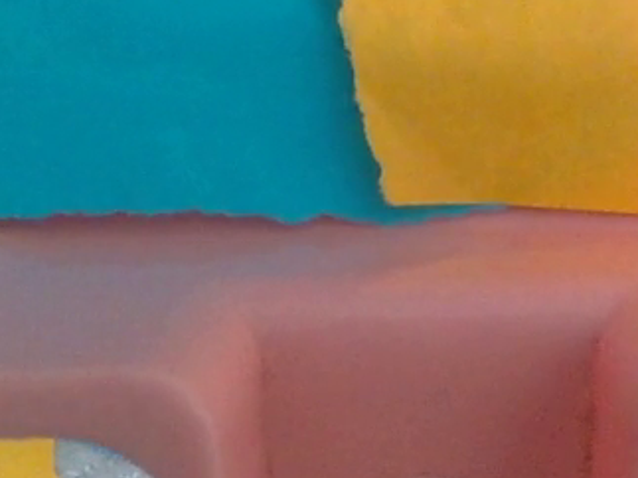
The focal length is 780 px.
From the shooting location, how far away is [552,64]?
0.203 feet

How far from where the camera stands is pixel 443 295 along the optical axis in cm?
5.2

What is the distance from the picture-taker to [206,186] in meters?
0.066

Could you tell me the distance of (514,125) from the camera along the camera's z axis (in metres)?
0.063

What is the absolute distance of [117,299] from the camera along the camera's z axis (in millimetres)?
54

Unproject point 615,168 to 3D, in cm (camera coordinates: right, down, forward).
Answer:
(2.4, -0.6, 6.2)

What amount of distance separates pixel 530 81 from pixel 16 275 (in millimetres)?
41

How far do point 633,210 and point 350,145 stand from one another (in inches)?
0.93

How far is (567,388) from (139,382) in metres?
0.027

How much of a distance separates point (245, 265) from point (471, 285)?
0.65 inches

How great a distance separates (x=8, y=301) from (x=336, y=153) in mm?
27

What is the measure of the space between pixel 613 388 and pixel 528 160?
0.88 inches

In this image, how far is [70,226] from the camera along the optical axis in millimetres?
65

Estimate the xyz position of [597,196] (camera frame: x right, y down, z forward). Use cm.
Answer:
(2.3, -0.4, 6.2)

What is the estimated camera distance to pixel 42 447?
362mm

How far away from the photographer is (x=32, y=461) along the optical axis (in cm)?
36.0

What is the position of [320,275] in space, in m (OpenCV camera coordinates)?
(0.000, 0.003, 0.055)

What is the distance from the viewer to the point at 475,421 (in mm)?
51
